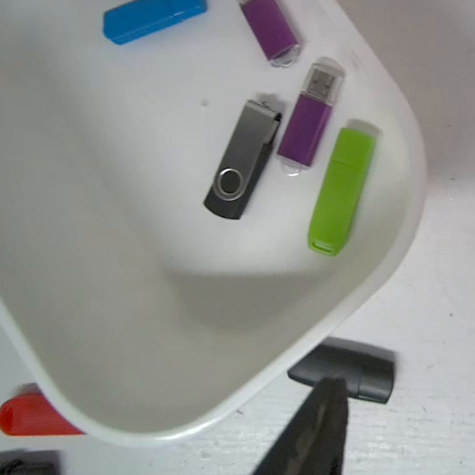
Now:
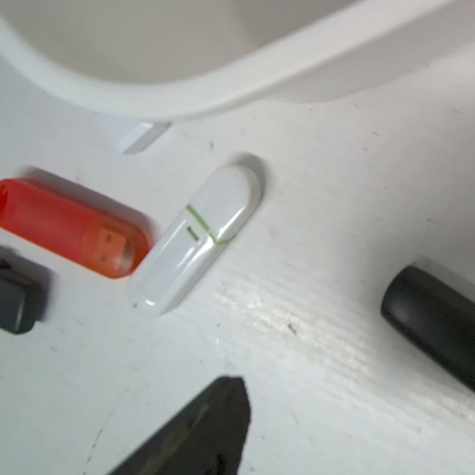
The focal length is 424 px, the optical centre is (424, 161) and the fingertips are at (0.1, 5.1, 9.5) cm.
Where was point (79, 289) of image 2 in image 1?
[84, 454]
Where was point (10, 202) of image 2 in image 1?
[15, 414]
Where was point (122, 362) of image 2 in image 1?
out of view
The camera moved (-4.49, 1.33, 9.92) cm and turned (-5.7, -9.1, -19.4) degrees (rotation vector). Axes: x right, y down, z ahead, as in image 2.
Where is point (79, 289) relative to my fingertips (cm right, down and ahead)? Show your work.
Match in image 1: (84, 454)
Lens distortion: small, but non-square pixels can throw off triangulation
Depth by eye ≈ 15.0 cm
Right of the camera ≈ -12.3 cm
Down from the camera ≈ 4.2 cm
From the fingertips = (right, down, depth) - fingertips = (-12.3, 4.2, 15.0) - (0.1, 5.1, 9.5) = (-12.4, -0.9, 5.5) cm
Between the fingers? no
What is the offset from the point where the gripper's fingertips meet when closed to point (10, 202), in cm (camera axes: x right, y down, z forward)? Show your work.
Match in image 1: (15, 414)
Lens distortion: small
With the camera's turn undone = (15, 414) rotated by (5.7, 9.1, 19.4) degrees = (97, 219)
Shift in x = 97 - 10 = 87 px
Pixels from centre = 97 - 424 = -327 px
Depth = (focal length × move right - pixels from centre × move ahead) / shift = (424 × (-4.49) - (-327) × 9.92) / 87 = (-1903.76 - (-3243.84)) / 87 = 1340.08 / 87 = 15.4 cm
Right of the camera = (x - centre x) × depth / focal length = (10 - 424) × 15.4 / 424 = -15.0 cm
Down from the camera = (y - centre y) × depth / focal length = (202 - 161) × 15.4 / 424 = 1.5 cm
From the fingertips = (right, down, depth) - fingertips = (-15.0, 1.5, 15.4) - (0.1, 5.1, 9.5) = (-15.1, -3.6, 5.9) cm
Between the fingers? no
